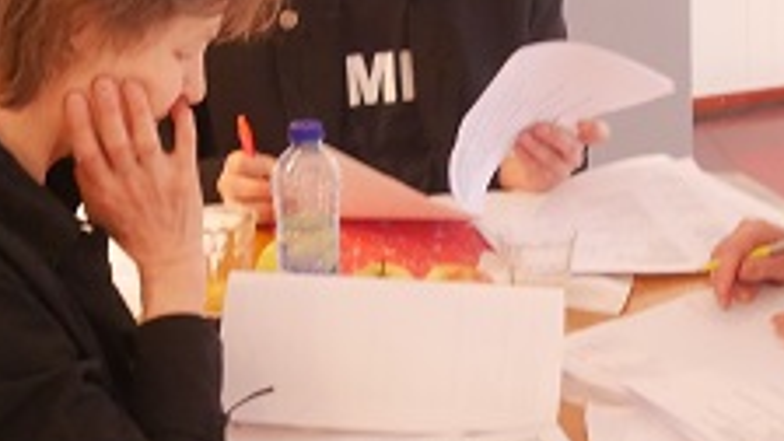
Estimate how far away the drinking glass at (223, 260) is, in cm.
245.2
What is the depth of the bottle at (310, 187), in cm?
241.3
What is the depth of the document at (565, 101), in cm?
268.1
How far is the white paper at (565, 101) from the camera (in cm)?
268.1
